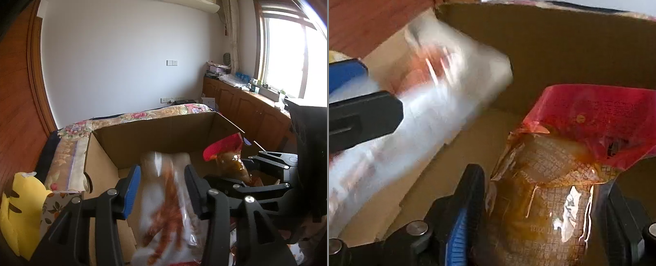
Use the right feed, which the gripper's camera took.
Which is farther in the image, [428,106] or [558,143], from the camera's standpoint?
[428,106]

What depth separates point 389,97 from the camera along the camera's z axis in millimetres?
121

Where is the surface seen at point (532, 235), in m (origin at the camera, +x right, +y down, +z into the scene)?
(0.012, 0.032, 0.090)

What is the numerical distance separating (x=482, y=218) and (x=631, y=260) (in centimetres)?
5.3

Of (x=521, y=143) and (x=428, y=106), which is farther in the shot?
(x=428, y=106)

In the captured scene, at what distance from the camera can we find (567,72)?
24.7 centimetres

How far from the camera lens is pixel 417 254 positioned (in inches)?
3.04

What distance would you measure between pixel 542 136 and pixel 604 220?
3.8cm

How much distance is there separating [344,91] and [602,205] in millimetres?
138

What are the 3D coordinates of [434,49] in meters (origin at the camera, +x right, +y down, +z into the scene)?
(-0.030, -0.042, 0.147)

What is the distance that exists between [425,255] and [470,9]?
0.750 feet

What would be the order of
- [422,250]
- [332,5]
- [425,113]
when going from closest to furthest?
1. [422,250]
2. [425,113]
3. [332,5]

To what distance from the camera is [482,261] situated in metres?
0.094

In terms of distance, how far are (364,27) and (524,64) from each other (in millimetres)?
718

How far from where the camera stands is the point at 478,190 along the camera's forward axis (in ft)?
0.354

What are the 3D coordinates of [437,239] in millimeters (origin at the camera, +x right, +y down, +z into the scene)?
(-16, 30, 80)

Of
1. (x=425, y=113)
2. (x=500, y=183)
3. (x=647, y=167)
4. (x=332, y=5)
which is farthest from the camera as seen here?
(x=332, y=5)

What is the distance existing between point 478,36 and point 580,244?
22.4cm

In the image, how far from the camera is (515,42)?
0.255m

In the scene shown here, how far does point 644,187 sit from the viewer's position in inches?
8.61

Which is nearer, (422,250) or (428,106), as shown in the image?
(422,250)

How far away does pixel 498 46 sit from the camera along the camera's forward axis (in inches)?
10.56

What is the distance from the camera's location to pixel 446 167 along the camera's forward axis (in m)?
0.275
